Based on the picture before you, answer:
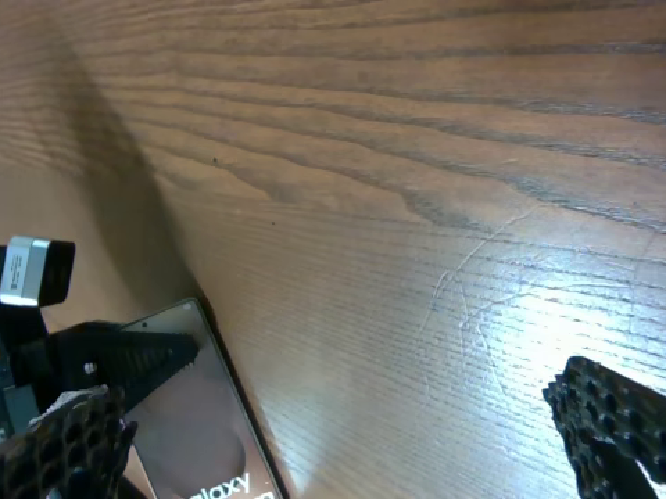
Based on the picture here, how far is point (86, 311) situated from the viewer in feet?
1.477

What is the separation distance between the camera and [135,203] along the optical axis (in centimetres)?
32.4

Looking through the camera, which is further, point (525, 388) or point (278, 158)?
point (278, 158)

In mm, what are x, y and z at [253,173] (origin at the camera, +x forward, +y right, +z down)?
(235, -42, -40)

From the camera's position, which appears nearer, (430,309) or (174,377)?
(430,309)

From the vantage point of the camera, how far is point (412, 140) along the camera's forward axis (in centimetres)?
17.3

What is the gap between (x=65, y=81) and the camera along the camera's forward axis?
1.107 ft

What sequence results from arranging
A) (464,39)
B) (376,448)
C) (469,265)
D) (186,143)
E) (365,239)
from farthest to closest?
(186,143)
(376,448)
(365,239)
(469,265)
(464,39)

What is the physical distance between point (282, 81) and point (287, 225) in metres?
0.070

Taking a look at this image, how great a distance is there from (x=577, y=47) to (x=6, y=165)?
1.821ft

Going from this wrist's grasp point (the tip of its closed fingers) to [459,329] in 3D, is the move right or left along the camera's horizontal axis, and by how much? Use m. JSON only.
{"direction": "right", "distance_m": 0.054}

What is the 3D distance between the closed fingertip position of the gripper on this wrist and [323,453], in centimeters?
19.4

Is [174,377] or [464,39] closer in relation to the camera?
[464,39]

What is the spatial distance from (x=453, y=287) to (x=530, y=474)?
0.272ft

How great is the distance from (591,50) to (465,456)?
0.549 feet

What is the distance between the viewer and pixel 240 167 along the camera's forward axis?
24.0 cm

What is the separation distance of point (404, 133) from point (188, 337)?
0.204m

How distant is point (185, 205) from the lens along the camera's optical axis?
11.14 inches

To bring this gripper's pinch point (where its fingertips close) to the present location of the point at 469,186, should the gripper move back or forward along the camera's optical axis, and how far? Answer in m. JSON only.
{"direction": "forward", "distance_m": 0.070}

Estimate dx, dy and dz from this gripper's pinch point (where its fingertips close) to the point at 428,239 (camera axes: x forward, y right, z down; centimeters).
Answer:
(8.7, 4.1, -3.9)

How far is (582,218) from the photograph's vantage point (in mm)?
144

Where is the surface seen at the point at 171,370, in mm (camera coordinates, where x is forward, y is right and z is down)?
(293, -106, 80)

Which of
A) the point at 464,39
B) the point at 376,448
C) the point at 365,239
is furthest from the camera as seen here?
the point at 376,448

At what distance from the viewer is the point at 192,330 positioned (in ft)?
0.986

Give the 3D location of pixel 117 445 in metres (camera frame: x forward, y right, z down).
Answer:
(0.096, -0.047, 0.043)

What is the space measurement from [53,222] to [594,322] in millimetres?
468

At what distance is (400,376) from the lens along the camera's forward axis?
21.2 cm
